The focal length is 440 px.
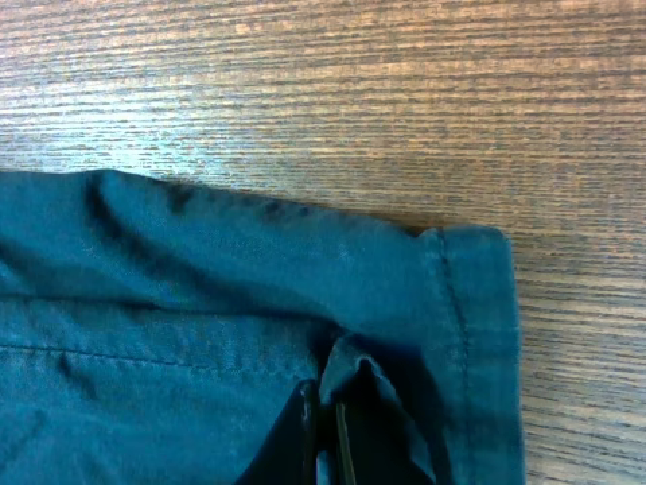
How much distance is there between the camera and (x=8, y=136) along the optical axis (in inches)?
5.11

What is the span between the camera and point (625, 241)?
0.085 metres

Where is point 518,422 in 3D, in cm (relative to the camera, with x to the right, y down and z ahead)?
(4.2, 3.8, 9.1)

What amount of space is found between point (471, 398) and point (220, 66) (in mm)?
98

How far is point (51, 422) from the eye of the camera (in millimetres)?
127

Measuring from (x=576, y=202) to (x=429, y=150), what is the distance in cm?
3.2

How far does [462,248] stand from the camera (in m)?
0.091

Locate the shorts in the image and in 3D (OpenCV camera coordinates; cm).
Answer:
(112, 310), at (-5.7, 1.8, 11.9)

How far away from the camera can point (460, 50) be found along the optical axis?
9.3 centimetres

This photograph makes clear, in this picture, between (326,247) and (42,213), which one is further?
(42,213)

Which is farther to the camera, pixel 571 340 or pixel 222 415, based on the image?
pixel 222 415

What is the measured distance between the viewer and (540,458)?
3.57 inches

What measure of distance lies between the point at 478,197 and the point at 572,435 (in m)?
0.053

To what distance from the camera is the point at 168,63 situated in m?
0.114

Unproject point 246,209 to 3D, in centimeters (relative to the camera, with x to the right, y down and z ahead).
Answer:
(-1.8, -0.8, 10.6)

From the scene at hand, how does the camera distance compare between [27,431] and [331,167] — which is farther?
[27,431]

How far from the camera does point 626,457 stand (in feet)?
0.282

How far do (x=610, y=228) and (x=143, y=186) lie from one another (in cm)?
10.9
